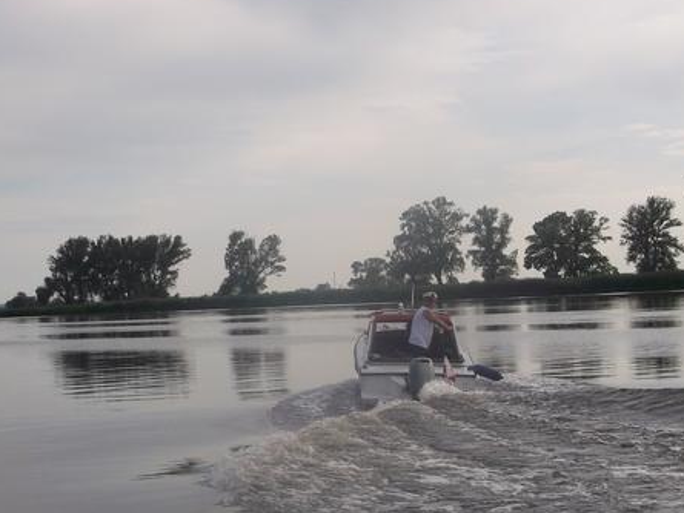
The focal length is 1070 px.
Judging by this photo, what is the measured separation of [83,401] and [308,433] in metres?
10.5

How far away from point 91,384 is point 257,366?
726 cm

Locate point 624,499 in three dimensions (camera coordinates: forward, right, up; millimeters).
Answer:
(10712, 2891, -2497)

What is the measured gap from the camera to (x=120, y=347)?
5509 cm

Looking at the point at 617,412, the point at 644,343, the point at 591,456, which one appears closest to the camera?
the point at 591,456

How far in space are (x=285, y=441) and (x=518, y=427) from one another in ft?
12.3

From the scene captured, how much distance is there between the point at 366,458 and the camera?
15.0m

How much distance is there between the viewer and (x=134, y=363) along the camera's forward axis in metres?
41.1

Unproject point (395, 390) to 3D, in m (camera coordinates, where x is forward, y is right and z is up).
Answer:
(22.00, 1.13, -2.80)

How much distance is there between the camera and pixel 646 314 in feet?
216

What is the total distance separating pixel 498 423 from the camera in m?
17.8

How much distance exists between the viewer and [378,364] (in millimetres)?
24241

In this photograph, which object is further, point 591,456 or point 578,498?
point 591,456

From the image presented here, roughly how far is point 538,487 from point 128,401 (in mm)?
15495

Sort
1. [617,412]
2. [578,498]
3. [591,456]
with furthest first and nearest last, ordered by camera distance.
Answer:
[617,412] → [591,456] → [578,498]

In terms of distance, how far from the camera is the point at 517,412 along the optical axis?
61.9 ft

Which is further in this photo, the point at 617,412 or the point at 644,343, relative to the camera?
the point at 644,343

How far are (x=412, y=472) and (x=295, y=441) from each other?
3.14 m

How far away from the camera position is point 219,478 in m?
13.9

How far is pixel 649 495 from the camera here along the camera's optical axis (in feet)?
35.6

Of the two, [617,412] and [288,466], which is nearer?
[288,466]

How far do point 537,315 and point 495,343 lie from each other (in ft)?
109

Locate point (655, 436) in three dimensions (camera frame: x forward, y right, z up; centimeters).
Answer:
(1493, 447, -259)
